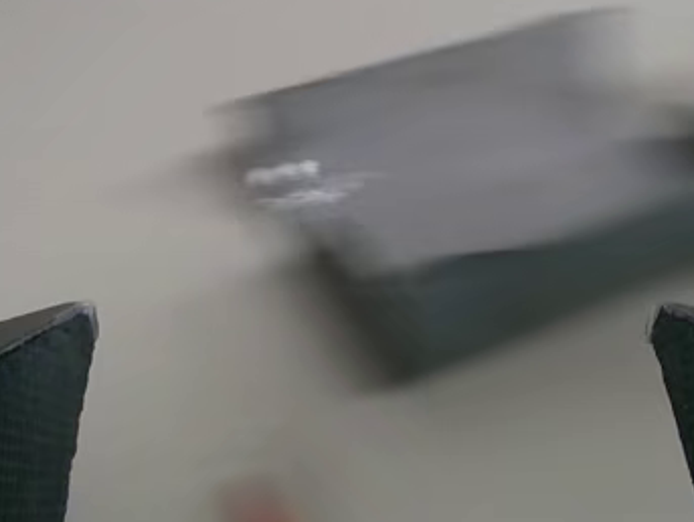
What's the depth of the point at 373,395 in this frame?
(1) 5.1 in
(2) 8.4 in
2
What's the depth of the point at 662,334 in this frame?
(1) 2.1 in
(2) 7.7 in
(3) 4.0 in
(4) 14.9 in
3
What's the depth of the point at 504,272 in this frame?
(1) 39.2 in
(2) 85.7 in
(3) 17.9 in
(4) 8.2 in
4
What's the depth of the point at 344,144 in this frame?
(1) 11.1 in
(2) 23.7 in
1
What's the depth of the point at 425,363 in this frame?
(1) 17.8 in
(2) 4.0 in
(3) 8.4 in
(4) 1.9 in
3
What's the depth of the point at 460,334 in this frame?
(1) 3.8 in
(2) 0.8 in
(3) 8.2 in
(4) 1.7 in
3
